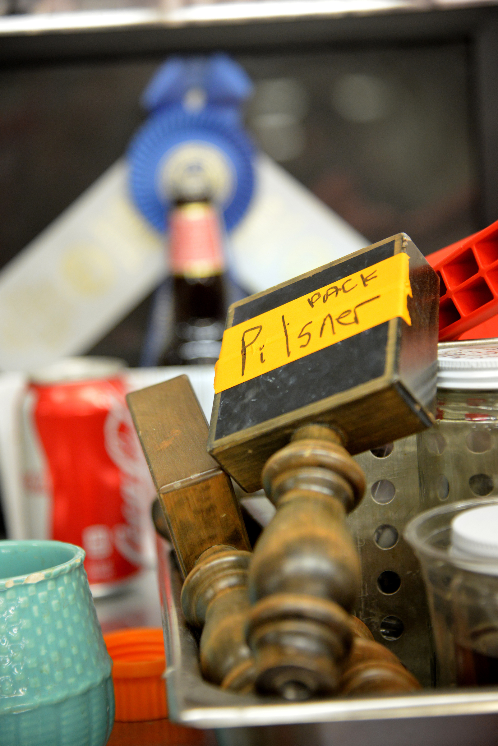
(1) what is distance of the bottle cap located at (138, 674) to the camera
In centimetres, please.
Solution: 43.2 centimetres
